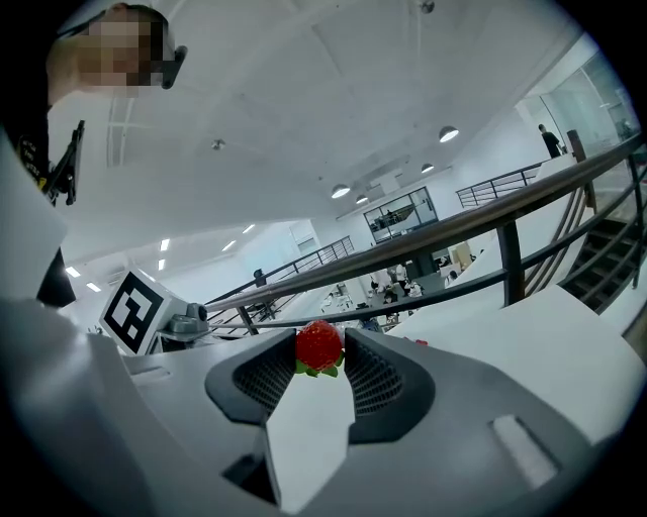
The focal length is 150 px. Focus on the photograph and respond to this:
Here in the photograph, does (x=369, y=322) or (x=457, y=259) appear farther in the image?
(x=457, y=259)

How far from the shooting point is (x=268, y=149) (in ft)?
8.929

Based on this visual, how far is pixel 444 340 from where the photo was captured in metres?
0.278

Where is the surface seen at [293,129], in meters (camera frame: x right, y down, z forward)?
(-0.595, -2.485, 2.511)

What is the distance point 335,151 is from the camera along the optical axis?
368.4 cm

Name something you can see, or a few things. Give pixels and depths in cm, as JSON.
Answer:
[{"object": "red strawberry", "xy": [319, 347], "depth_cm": 12.3}]

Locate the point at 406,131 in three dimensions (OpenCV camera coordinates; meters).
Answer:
(2.522, -3.716, 3.530)

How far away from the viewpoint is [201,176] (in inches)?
84.06

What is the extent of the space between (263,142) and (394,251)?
10.862 feet

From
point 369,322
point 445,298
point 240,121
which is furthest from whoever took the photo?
point 369,322

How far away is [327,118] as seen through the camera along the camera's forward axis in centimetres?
253.7

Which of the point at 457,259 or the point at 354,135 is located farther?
the point at 457,259

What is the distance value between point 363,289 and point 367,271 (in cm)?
773.7

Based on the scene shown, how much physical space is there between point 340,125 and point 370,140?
4.234 ft

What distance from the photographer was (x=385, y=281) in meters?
7.230

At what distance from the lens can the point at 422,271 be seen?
7049 mm

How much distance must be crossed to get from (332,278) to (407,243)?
0.284m

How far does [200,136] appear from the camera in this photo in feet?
5.437
